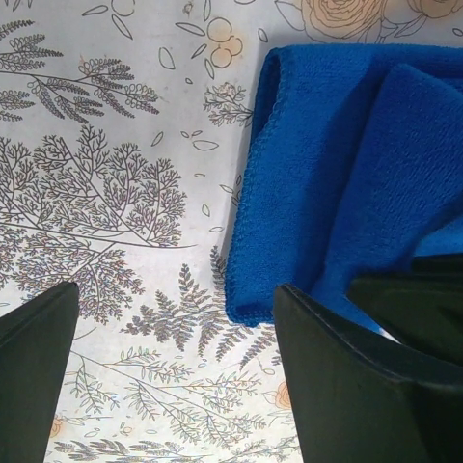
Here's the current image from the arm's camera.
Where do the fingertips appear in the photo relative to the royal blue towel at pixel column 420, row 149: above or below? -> Below
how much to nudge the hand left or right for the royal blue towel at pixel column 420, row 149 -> Right 0.088 m
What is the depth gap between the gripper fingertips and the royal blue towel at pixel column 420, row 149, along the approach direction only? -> 0.038 m
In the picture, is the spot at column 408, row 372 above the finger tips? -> No
